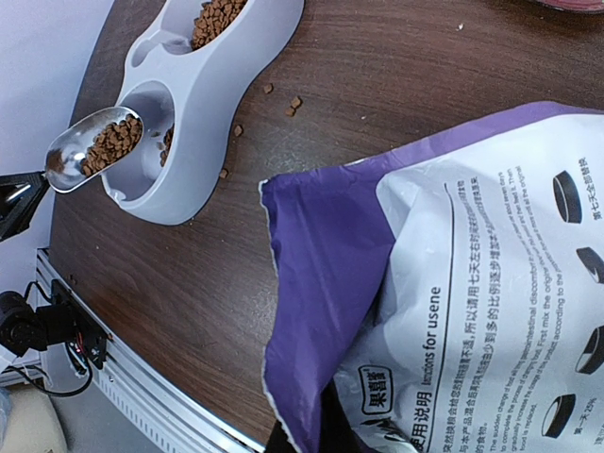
Find the real distance, not the image one, between the spot at pixel x=226, y=377 and the spot at pixel x=233, y=205. I need it in metres. No need to be exact.

0.17 meters

For the spot at pixel x=418, y=86 and the spot at pixel x=226, y=377, which is farther from the camera?

the spot at pixel x=226, y=377

Between the spot at pixel x=237, y=136 and the spot at pixel x=75, y=25, which is nearer the lens?

the spot at pixel x=237, y=136

Depth of the spot at pixel x=233, y=205 from the viewer (metres)? No need to be exact.

0.28 meters

Tell me how far into the scene the spot at pixel x=353, y=20 sits, measured from the camera. I need it in metres. No need to be exact.

0.24 meters

Need depth of the spot at pixel x=243, y=136 from the camera. I need it in metres. No need to be exact.

0.28 meters

how far is it the spot at pixel x=75, y=25 to the spot at pixel x=353, y=20
I need it in metres. No need to be exact.

0.53 meters

